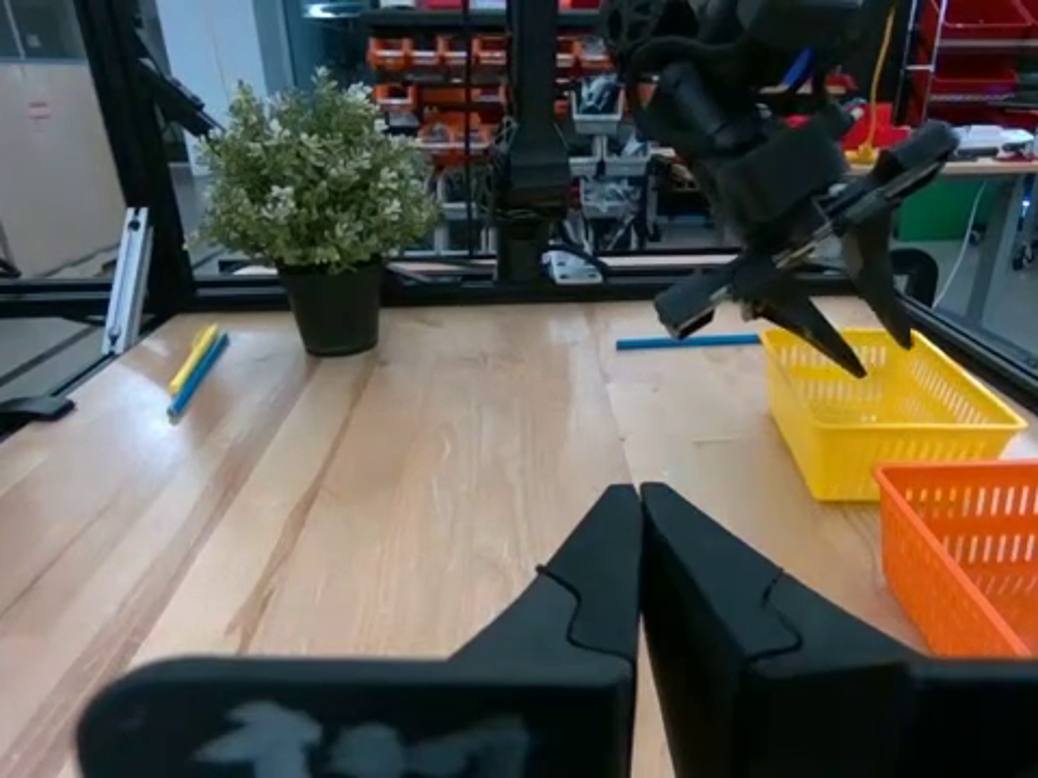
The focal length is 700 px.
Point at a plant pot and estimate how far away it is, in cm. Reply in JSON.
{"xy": [336, 299], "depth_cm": 57.2}
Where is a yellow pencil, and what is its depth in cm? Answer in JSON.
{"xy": [210, 331], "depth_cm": 64.1}
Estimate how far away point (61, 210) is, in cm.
359.5
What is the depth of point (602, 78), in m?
2.31
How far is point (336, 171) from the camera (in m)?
0.50
